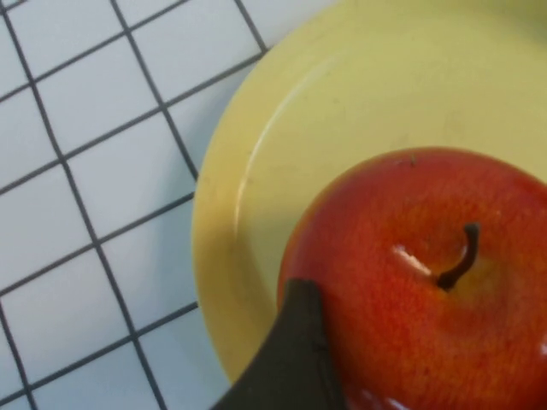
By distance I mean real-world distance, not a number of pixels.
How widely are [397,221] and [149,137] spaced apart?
14.1cm

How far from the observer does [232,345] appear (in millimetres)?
176

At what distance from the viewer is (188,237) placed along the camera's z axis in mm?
204

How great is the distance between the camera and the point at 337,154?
0.198 metres

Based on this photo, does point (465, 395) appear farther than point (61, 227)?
No

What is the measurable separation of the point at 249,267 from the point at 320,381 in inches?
4.50

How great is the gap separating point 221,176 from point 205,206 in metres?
0.013

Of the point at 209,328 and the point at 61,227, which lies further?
the point at 61,227

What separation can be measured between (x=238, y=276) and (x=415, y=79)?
3.95 inches

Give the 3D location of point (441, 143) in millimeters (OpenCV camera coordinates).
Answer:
(64, -26, 192)

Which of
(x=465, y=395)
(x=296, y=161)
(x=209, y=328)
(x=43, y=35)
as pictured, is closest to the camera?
(x=465, y=395)

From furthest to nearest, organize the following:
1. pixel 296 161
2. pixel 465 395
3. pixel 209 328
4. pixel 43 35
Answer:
pixel 43 35 > pixel 296 161 > pixel 209 328 > pixel 465 395

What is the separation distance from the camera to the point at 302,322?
0.095 m

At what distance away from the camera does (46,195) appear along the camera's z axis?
0.218 metres

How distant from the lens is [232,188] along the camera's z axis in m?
0.192

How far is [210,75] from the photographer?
21.6 centimetres

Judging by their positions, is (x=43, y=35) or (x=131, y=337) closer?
(x=131, y=337)

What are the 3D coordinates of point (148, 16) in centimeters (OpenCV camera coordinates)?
(-5.3, -8.5, 22.7)

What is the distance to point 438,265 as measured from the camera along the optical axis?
0.319 ft

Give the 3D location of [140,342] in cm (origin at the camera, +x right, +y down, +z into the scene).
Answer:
(-5.0, 5.1, 20.0)

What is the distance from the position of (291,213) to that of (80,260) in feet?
0.288

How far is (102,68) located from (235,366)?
13.9 centimetres

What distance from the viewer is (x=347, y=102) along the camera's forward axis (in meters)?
0.200
